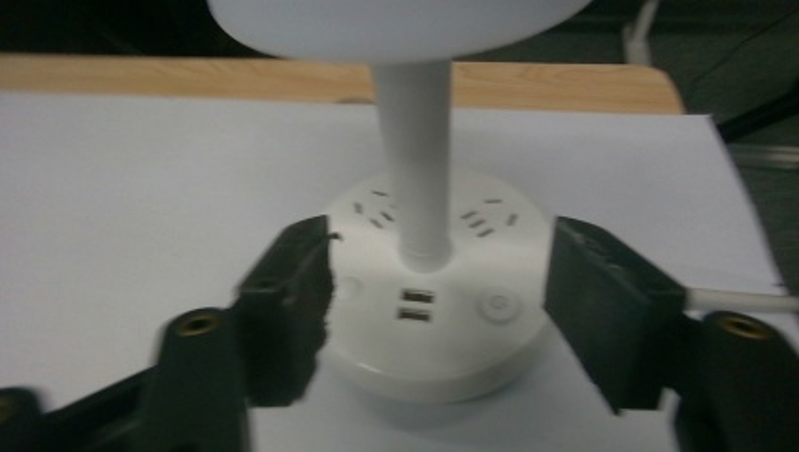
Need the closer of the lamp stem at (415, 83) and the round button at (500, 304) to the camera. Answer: lamp stem
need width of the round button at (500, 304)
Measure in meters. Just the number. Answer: 0.016
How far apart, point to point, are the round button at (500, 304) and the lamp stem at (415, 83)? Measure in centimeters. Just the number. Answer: 9.5
